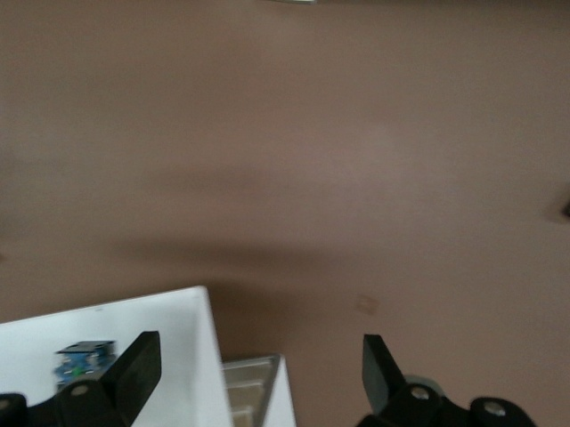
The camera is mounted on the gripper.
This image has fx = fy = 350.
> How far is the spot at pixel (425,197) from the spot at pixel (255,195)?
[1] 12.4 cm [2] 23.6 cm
2
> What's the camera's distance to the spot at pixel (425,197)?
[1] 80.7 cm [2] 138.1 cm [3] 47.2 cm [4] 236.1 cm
3
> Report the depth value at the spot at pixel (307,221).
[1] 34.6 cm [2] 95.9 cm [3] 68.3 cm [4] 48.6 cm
4
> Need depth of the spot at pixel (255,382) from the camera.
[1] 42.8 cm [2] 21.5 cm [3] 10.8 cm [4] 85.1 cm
1
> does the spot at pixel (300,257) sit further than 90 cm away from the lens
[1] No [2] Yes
1
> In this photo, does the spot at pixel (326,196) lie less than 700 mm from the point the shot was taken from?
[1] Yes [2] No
1
